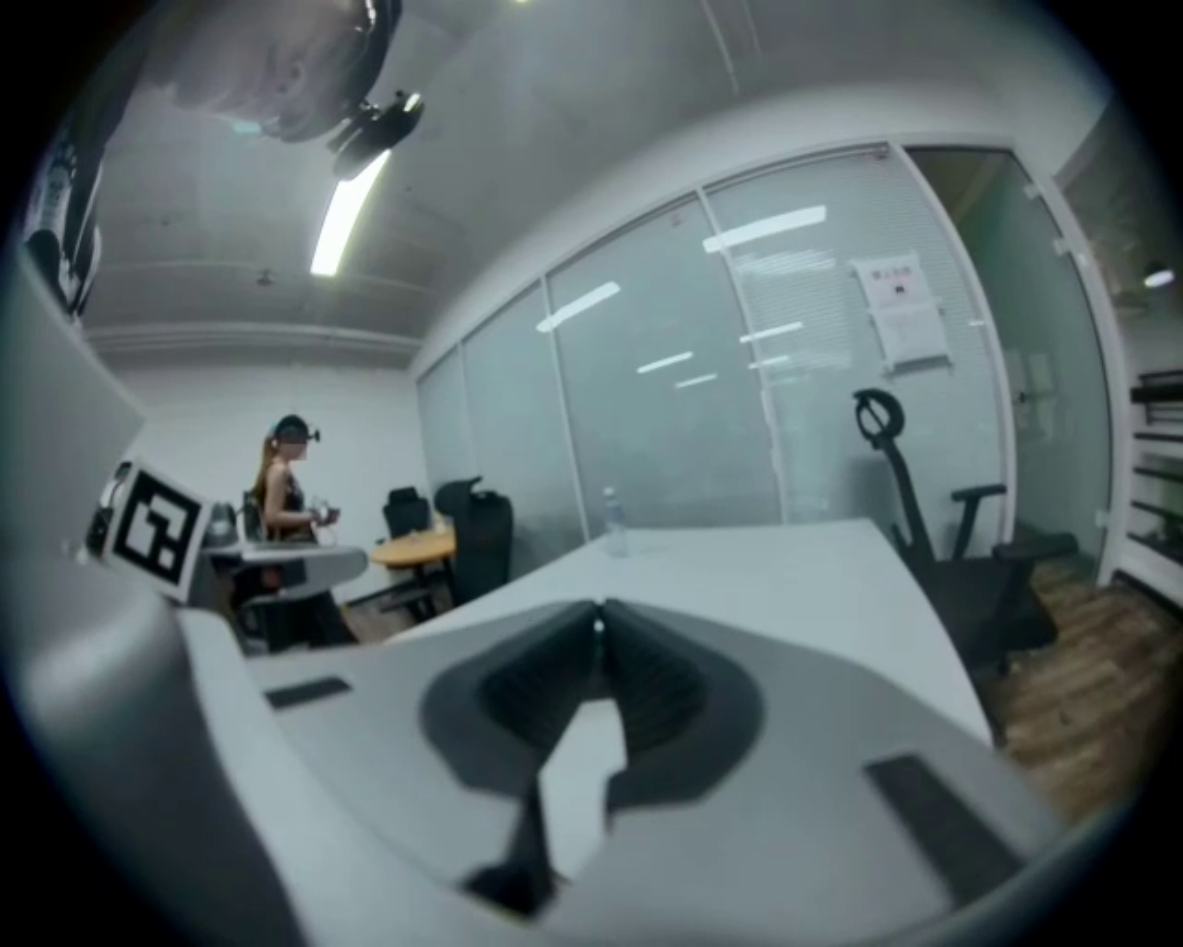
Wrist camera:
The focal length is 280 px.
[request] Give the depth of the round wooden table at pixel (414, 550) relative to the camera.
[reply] Maybe 1.486m.
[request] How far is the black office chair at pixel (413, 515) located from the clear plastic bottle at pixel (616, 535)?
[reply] I'd say 2.802m.
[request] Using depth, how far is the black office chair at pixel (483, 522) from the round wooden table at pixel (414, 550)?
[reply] Somewhere around 0.846m.
